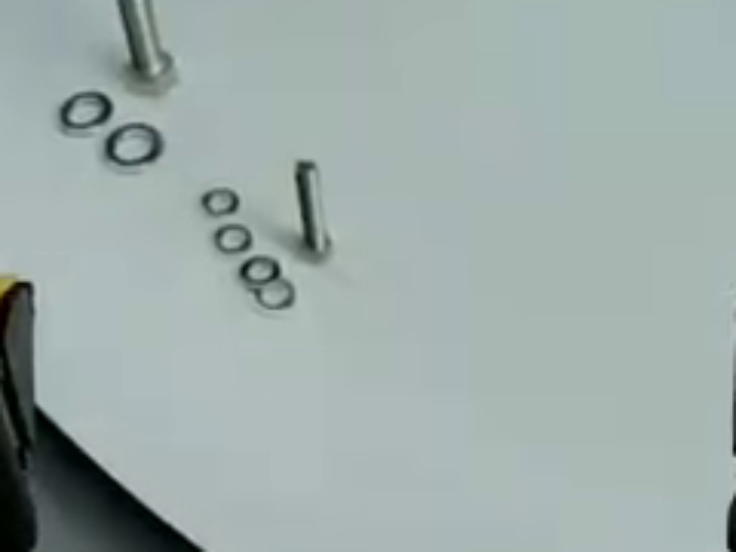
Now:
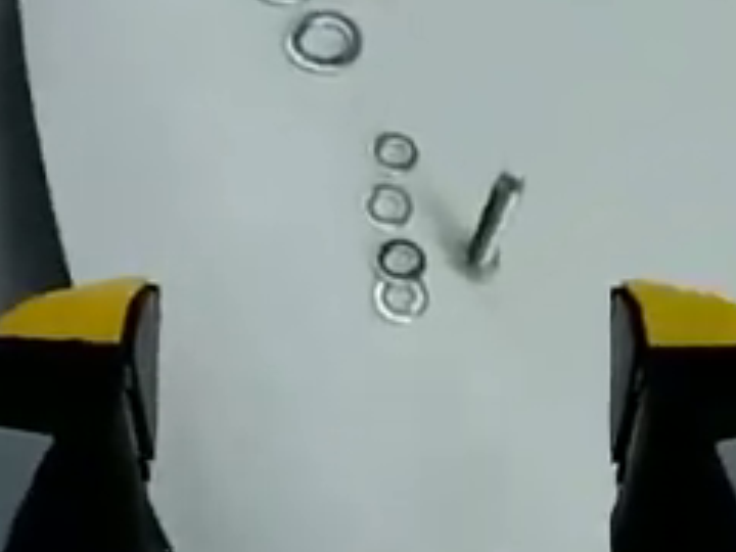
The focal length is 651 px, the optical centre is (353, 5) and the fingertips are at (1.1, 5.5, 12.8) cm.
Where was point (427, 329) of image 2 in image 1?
[300, 311]
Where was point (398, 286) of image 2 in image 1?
[266, 289]
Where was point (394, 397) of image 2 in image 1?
[301, 365]
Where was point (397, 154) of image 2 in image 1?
[222, 203]
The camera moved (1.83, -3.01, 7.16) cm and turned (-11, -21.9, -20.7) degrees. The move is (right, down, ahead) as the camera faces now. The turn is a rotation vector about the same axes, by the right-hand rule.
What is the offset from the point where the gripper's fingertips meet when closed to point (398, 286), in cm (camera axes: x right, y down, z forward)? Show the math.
Same point in image 1: (266, 289)
Lens distortion: significant, but it mostly cancels in the depth
Corrected for the turn = (266, 289) rotated by (11, 21.9, 20.7) degrees = (443, 149)
Parallax in y = 149 - 286 = -137 px
Pixels from centre = 149 - 5 = 144 px
Depth = (focal length * move down - pixels from centre * move ahead) / parallax = (651 * (-3.01) - 144 * 7.16) / (-137) = (-1959.51 - 1031.04) / (-137) = -2990.55 / (-137) = 21.8 cm
Right of the camera: about 1.6 cm
Down from the camera: about 10.1 cm
From the fingertips = (right, down, depth) - fingertips = (1.6, 10.1, 21.8) - (1.1, 5.5, 12.8) = (0.5, 4.6, 9.0) cm
Would closing now pinch that exact spot? no
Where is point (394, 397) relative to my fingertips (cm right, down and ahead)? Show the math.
Same point in image 1: (301, 365)
Lens distortion: too large to triangulate
Depth: about 18.9 cm
Right of the camera: about 1.3 cm
Down from the camera: about 13.1 cm
From the fingertips = (right, down, depth) - fingertips = (1.3, 13.1, 18.9) - (1.1, 5.5, 12.8) = (0.2, 7.6, 6.1) cm
Would closing now pinch that exact spot? no
